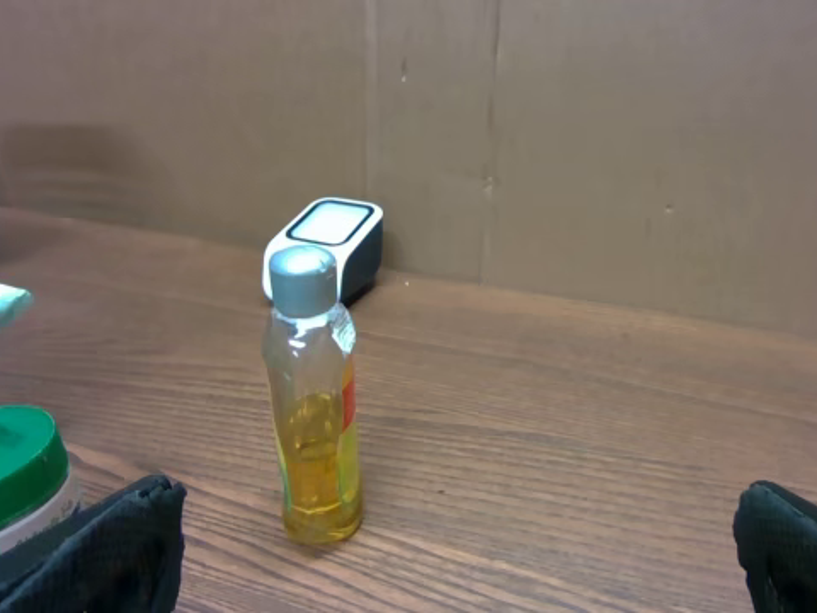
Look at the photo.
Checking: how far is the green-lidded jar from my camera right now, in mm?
The camera is 228 mm from the green-lidded jar.
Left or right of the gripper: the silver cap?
I'm going with left.
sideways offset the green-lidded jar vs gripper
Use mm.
My estimate is 195 mm to the left.
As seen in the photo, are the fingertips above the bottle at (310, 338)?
No.
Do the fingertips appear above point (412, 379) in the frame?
No.
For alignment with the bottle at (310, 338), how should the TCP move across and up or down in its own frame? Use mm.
Move 79 mm to the left and 53 mm down.
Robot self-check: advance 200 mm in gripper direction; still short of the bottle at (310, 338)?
No
